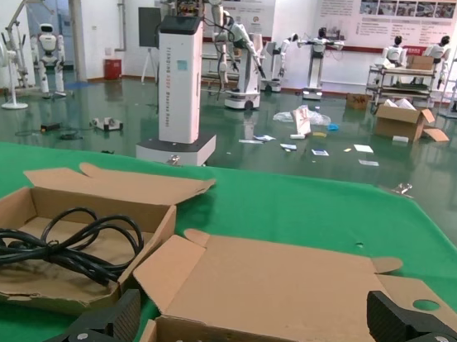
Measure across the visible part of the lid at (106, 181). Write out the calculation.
Real size ≈ 31.2 cm
Edges: (26, 171), (198, 194)
Apparent size = √((198 − 26)² + (194 − 171)²) = 174 px
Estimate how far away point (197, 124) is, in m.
2.758
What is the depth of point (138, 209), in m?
0.502
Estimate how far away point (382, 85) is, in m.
5.476
